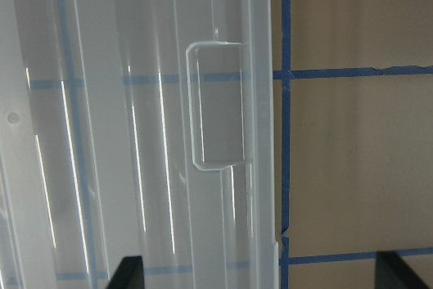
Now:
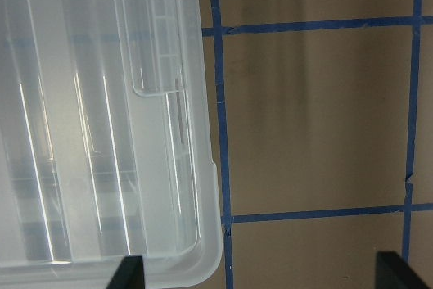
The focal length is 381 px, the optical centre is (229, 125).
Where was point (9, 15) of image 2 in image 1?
out of view
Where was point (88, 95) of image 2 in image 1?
out of view
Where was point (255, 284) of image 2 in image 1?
out of view
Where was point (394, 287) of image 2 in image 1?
on the gripper
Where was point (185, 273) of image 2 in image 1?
out of view
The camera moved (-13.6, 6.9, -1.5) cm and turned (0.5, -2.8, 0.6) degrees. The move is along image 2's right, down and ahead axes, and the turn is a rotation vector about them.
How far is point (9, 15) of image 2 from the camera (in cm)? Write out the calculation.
Same point in image 1: out of view, so can't triangulate
Depth ≈ 39.4 cm
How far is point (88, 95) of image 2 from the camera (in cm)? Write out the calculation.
Same point in image 1: out of view, so can't triangulate
Depth ≈ 41.1 cm
